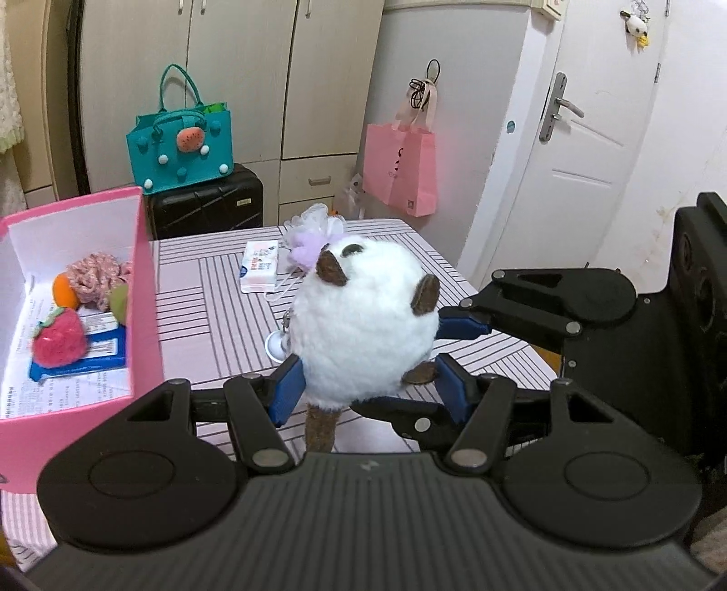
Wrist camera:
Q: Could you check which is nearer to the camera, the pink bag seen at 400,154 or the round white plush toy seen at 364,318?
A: round white plush toy
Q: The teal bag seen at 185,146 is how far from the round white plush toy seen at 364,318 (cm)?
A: 85.4
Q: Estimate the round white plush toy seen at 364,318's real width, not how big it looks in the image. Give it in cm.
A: 6.6
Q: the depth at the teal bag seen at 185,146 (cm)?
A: 74.7
